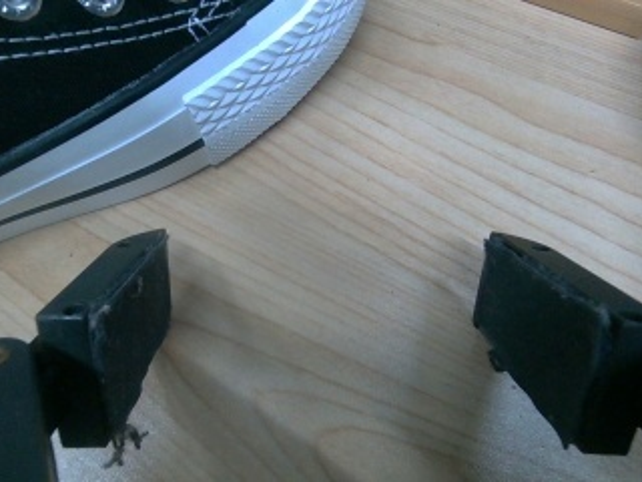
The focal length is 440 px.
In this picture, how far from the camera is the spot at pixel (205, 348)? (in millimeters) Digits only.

100

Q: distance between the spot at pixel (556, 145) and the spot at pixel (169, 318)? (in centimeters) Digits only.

12.2

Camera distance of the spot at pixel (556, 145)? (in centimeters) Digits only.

13.7

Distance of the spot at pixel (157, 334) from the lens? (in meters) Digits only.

0.084

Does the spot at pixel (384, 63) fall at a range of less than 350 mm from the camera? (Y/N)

Y

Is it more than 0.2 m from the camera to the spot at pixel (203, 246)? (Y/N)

N

